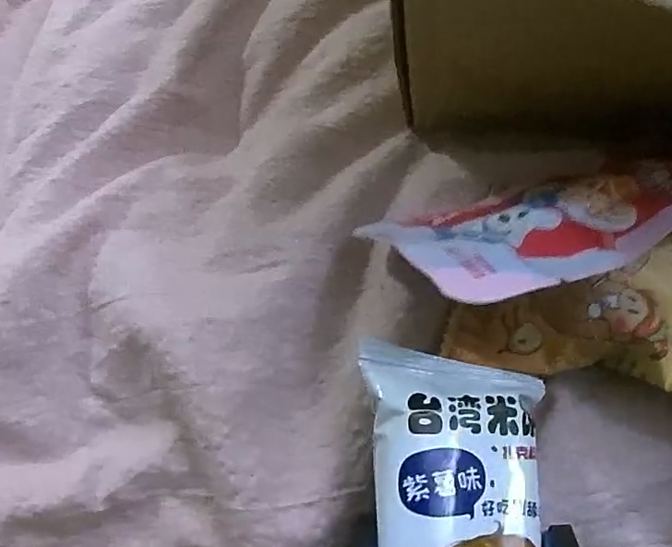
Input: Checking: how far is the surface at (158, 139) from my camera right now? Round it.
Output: About 18 cm from the camera.
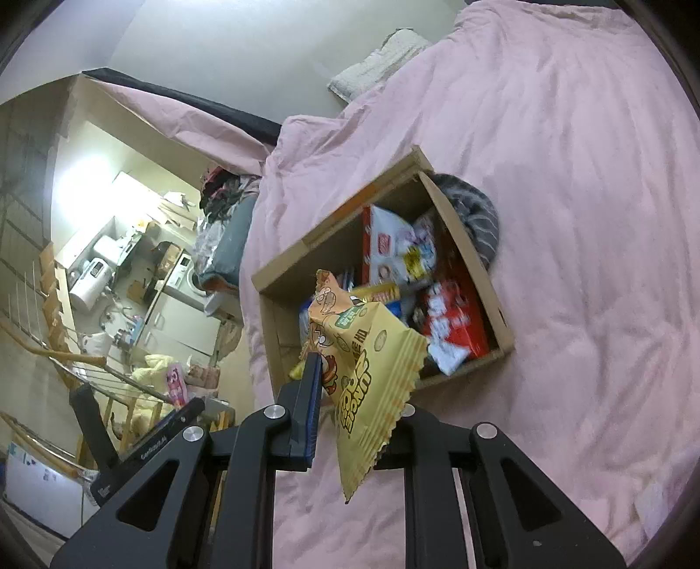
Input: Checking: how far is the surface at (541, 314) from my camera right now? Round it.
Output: About 21 cm from the camera.
